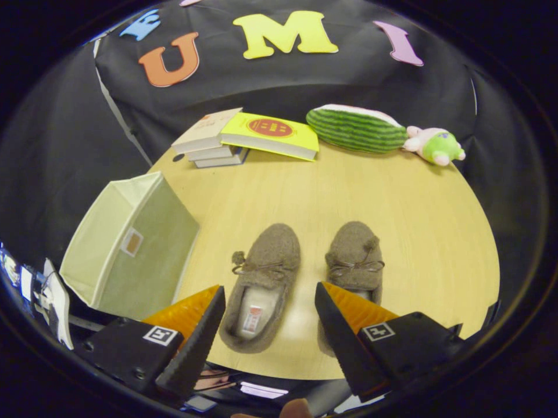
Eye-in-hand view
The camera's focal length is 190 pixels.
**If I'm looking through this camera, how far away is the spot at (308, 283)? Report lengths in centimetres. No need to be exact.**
28

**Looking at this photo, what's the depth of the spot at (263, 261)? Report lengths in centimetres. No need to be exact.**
24

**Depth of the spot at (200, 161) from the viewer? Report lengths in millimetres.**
550

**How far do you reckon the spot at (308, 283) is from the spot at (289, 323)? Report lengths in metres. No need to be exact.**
0.08

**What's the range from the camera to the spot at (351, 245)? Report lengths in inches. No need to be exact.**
10

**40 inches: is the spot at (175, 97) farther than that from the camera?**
No.

